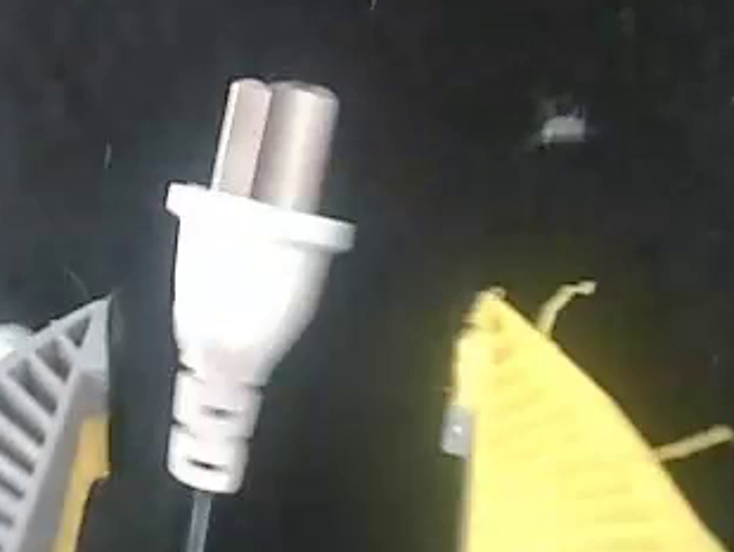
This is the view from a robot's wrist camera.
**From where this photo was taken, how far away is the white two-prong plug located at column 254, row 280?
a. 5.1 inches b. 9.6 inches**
a

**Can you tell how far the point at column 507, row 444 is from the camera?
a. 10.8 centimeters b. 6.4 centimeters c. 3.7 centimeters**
a

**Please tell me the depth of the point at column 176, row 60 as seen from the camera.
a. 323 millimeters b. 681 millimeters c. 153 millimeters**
c

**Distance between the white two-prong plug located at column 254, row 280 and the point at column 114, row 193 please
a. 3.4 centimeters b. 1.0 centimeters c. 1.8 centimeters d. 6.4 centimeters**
a

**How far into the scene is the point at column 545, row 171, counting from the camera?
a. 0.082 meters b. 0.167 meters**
b

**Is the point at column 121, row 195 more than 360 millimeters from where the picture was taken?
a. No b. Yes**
a

